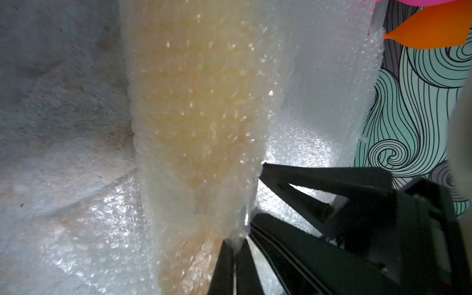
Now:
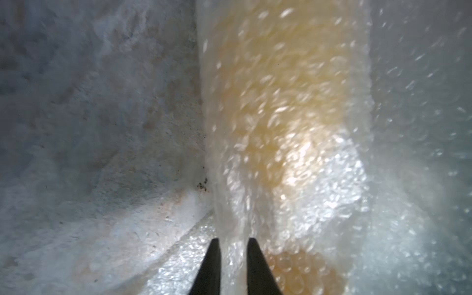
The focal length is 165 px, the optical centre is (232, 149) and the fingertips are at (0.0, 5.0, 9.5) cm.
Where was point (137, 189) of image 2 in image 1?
[84, 112]
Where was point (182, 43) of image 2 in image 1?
out of view
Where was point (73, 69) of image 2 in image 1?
out of view
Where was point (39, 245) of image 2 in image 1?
out of view
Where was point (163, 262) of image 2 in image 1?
[108, 193]
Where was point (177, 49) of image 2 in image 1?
out of view
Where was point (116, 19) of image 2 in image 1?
out of view
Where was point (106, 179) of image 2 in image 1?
[43, 90]
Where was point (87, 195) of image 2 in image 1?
[15, 103]
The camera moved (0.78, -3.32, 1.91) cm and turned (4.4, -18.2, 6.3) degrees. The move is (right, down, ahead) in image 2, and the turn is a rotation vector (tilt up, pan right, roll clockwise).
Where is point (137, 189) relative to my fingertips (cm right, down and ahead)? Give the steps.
In image 1: (84, 112)
Lens distortion: small, but non-square pixels can throw off triangulation
Depth by eye ≈ 12.3 cm
Right of the camera ≈ -7.1 cm
Down from the camera ≈ 2.8 cm
From the fingertips = (right, down, depth) - fingertips = (-7.1, 2.8, 12.3) - (0.0, 5.0, 9.5) = (-7.1, -2.2, 2.8) cm
Between the fingers? no
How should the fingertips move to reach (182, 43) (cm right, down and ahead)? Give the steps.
In image 1: out of view, so can't triangulate
Depth by eye ≈ 12.7 cm
Right of the camera ≈ -3.9 cm
Down from the camera ≈ -7.7 cm
From the fingertips = (right, down, depth) - fingertips = (-3.9, -7.7, 12.7) - (0.0, 5.0, 9.5) = (-3.9, -12.7, 3.2) cm
Between the fingers? no
